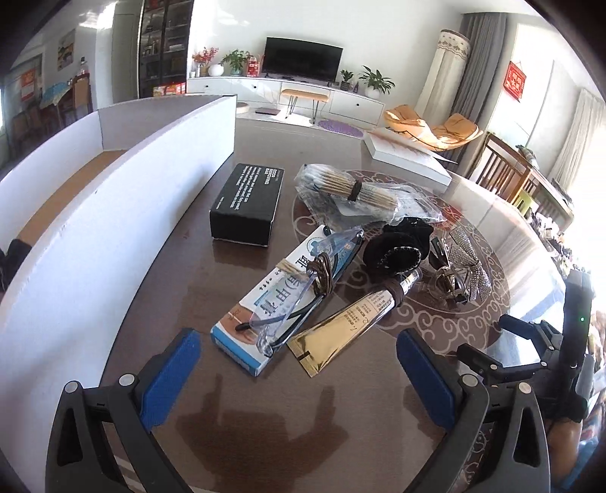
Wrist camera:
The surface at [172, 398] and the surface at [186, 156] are 22.0 centimeters apart.
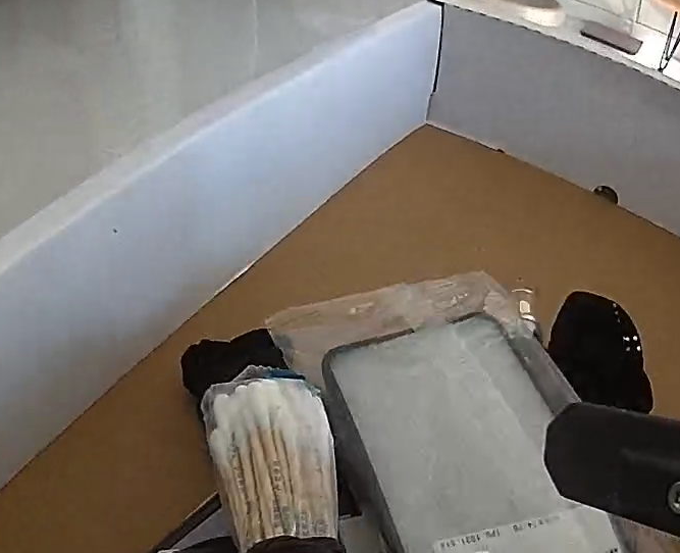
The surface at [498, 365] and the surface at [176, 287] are 14.3 centimeters apart.
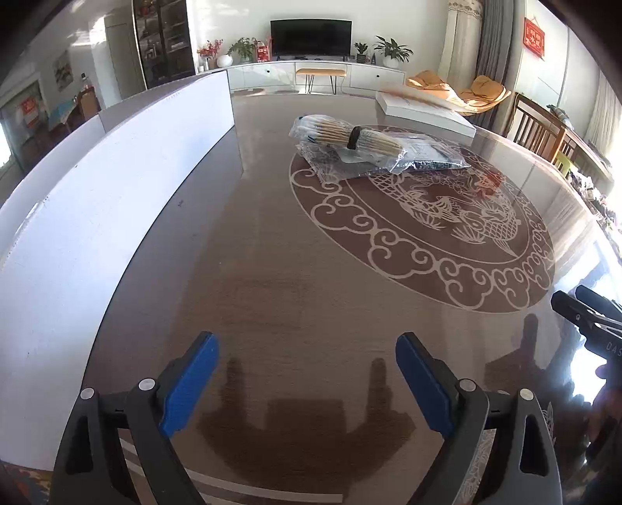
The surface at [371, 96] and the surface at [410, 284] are 289.7 centimeters apart.
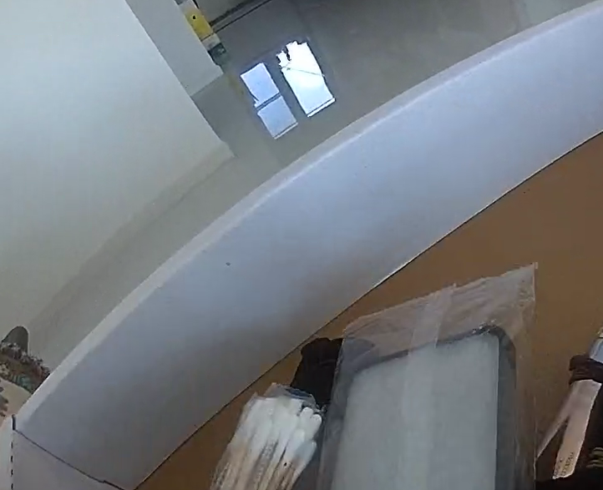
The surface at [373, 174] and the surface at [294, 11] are 416.0 centimeters apart.
